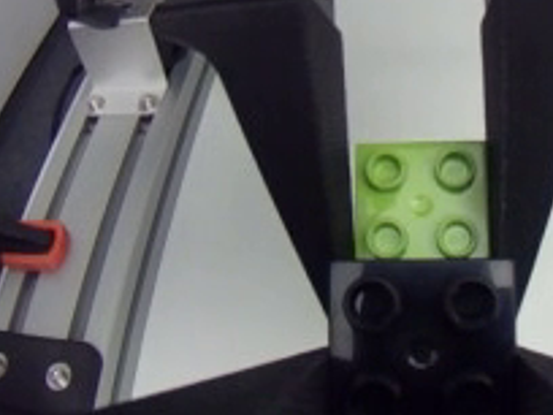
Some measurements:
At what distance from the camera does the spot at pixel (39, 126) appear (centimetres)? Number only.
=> 153
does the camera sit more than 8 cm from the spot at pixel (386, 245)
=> Yes
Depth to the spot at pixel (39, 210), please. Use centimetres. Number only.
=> 35
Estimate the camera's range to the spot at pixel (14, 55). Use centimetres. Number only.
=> 157
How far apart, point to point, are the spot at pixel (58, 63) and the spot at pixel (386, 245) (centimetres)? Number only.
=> 172
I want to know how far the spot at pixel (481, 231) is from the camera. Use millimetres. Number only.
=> 135
